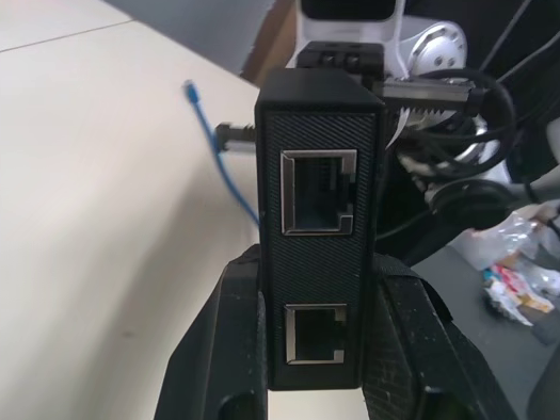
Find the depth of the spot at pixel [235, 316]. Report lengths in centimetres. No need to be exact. About 7cm.
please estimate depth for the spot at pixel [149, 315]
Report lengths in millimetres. About 230mm.
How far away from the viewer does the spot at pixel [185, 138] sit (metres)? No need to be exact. About 0.40m.
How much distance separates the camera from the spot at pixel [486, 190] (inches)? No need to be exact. About 13in.
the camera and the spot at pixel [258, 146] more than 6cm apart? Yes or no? Yes.
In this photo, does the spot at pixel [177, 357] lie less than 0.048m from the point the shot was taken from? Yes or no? No.
